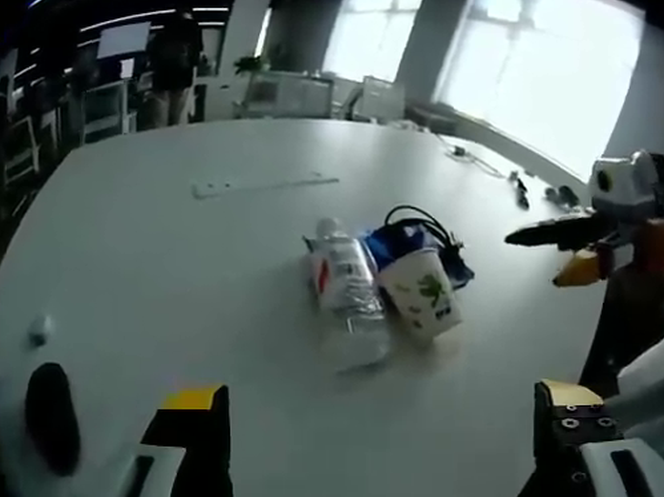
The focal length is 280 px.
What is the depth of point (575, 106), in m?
1.537
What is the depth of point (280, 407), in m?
0.199
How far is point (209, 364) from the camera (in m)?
0.205
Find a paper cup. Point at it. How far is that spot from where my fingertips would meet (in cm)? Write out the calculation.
Where the fingertips would meet: pixel (368, 377), depth ≈ 12.4 cm
Paper cup: pixel (417, 283), depth ≈ 26.4 cm
Forward = object depth - fingertip depth = 26.4 - 12.4 = 14.0 cm
Right of the fingertips ≈ 4.3 cm
Down from the fingertips ≈ -3.7 cm
Straight-line distance = √(forward² + right² + down²) = √(14.0² + 4.3² + (-3.7)²) = 15.1 cm
